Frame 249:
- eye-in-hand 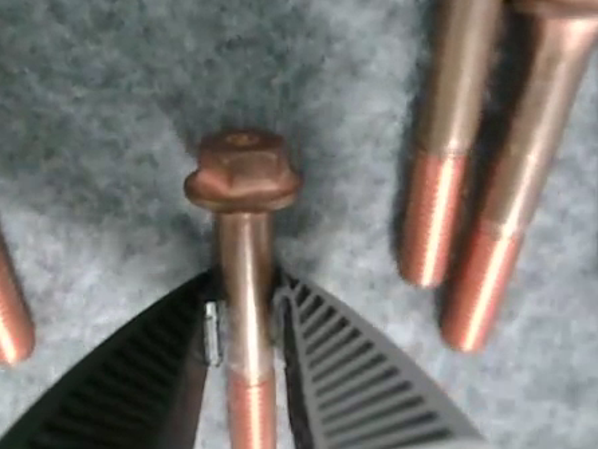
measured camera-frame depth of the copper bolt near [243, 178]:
0.114 m
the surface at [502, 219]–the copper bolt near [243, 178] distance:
0.062 m
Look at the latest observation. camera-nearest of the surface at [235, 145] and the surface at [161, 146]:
the surface at [235, 145]
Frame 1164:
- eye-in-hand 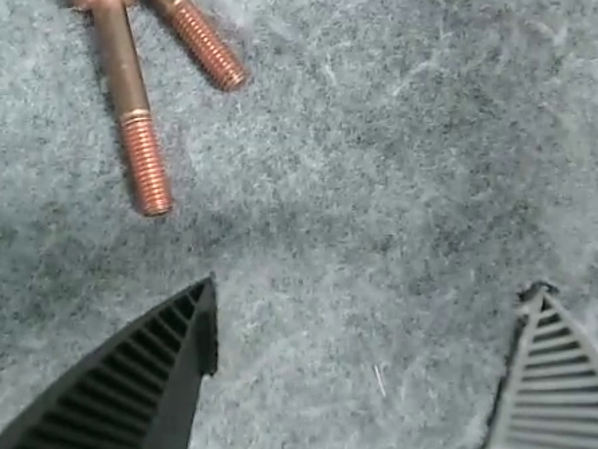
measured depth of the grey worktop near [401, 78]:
0.192 m
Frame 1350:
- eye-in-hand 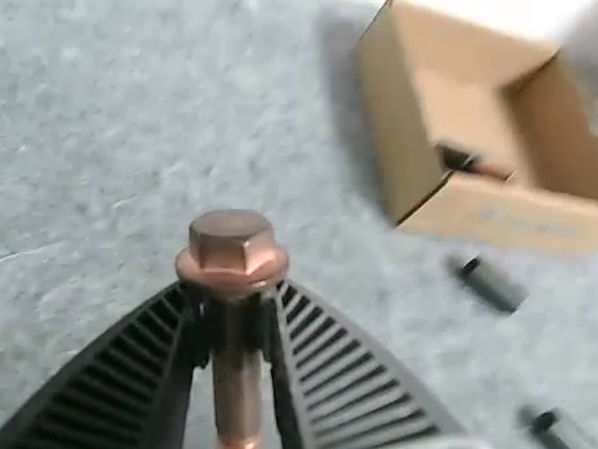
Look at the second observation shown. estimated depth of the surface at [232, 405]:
0.172 m
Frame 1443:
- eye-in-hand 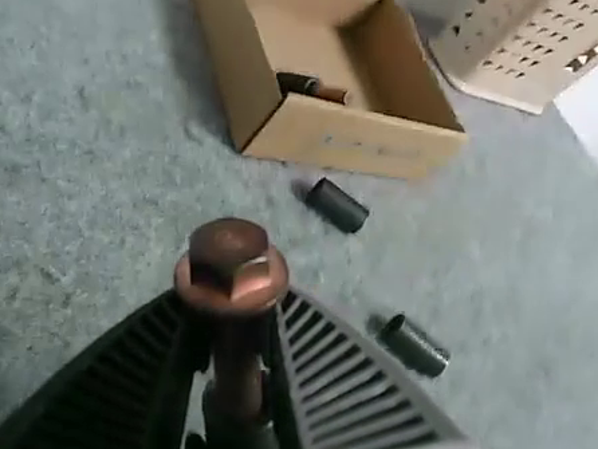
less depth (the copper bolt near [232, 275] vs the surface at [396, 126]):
the copper bolt near [232, 275]
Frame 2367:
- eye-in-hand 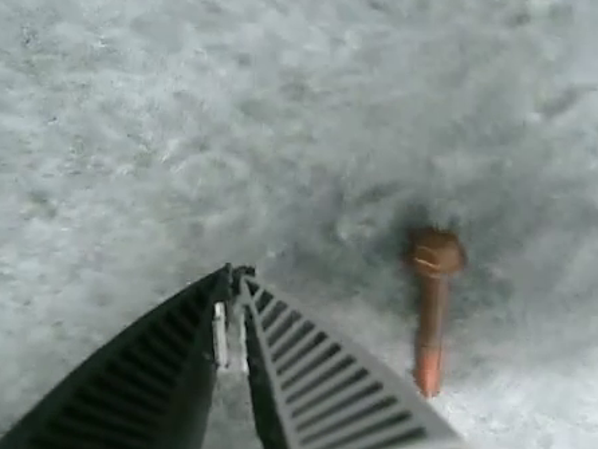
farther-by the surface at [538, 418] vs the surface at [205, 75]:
0.068 m
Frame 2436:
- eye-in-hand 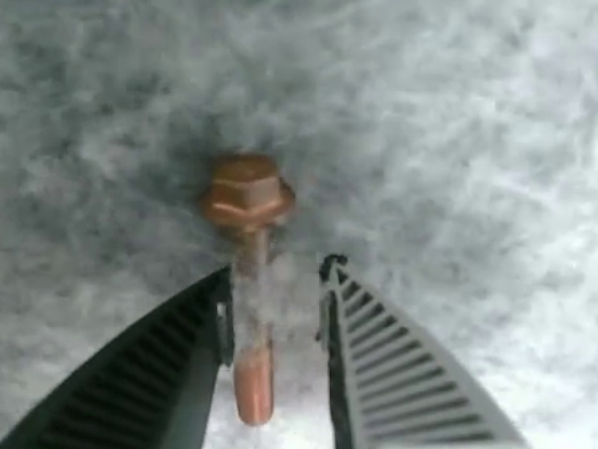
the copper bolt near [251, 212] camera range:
0.120 m
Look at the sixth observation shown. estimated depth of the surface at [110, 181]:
0.129 m
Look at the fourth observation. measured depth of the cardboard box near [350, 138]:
0.417 m
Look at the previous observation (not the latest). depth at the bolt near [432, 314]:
0.229 m
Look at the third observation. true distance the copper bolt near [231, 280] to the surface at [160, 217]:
0.194 m
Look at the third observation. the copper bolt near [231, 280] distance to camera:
0.116 m
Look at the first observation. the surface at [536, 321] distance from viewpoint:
0.163 m
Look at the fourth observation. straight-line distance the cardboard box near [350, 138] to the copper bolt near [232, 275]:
0.313 m
